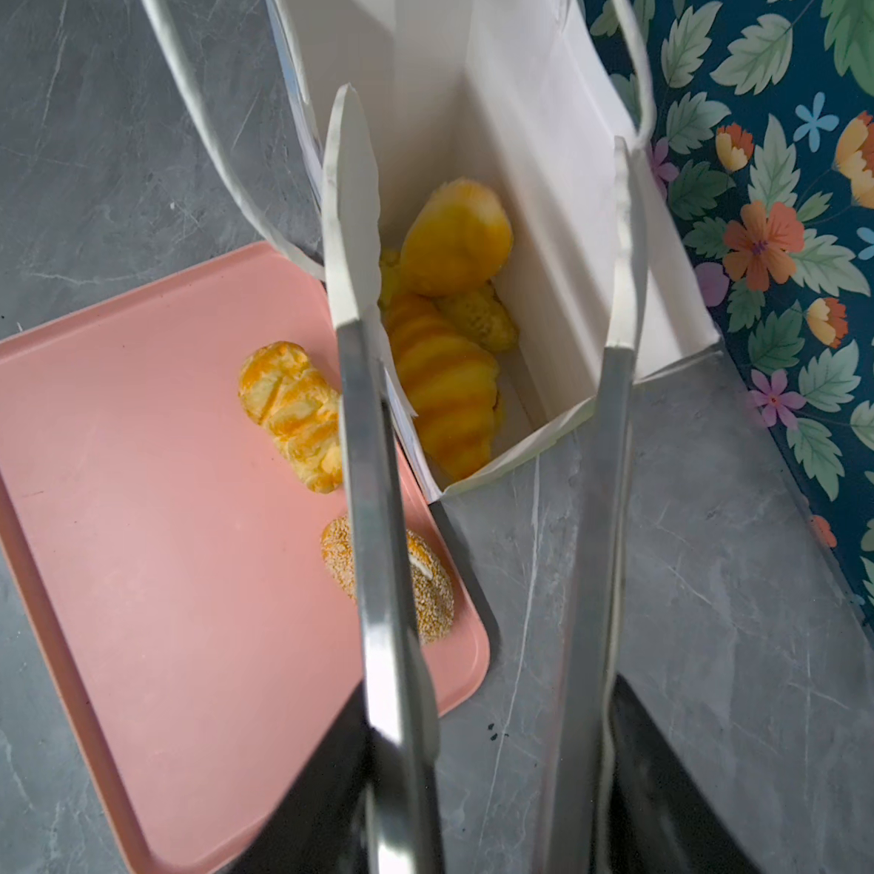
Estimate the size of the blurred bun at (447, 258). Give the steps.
True span ~ 7.6 cm
Edge pixels: (424, 295), (492, 191)
Apparent span = sqrt((492 - 424)**2 + (295 - 191)**2) = 124 px
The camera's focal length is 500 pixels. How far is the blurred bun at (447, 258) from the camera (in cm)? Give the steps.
Depth = focal length * true span / apparent span = 500 * 7.6 / 124 = 30.6 cm
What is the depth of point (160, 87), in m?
0.440
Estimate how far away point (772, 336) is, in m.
0.466
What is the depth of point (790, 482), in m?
0.497
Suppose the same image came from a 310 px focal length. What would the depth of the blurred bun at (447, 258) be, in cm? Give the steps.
Depth = focal length * true span / apparent span = 310 * 7.6 / 124 = 19.0 cm
